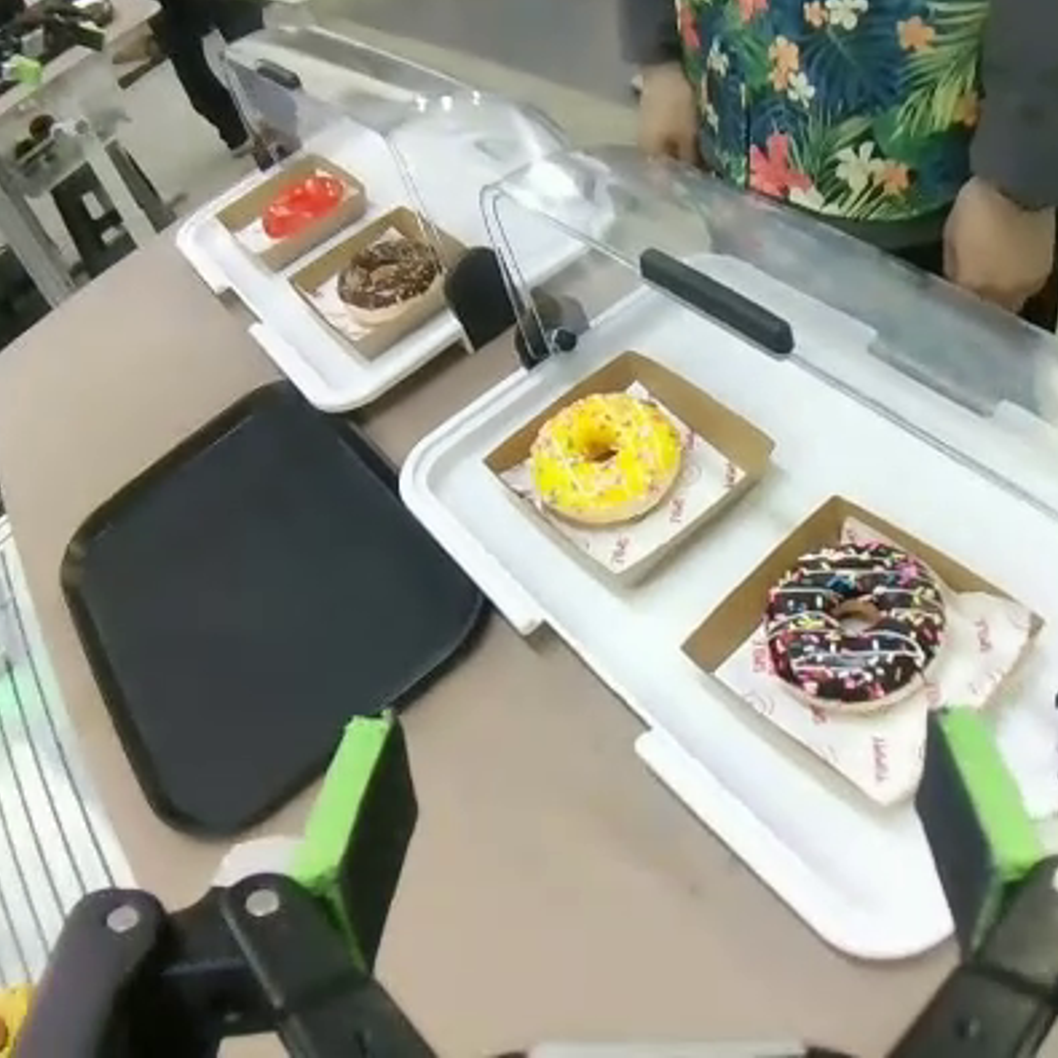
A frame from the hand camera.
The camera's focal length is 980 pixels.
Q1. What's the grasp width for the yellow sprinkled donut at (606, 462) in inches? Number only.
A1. 3.5

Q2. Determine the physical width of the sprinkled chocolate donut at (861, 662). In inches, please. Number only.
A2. 3.4

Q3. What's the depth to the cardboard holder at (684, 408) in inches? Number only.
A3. 23.5

